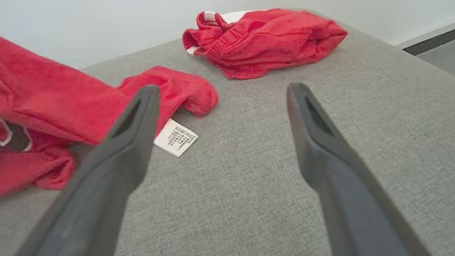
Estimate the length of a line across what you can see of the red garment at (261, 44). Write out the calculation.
Physical size ≈ 19.1 cm
Edge pixels: (184, 47), (341, 41)
Size in pixels = √((341 - 184)² + (47 - 41)²) = 157 px
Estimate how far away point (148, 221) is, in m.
0.22
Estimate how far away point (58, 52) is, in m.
0.61
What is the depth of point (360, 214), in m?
0.07
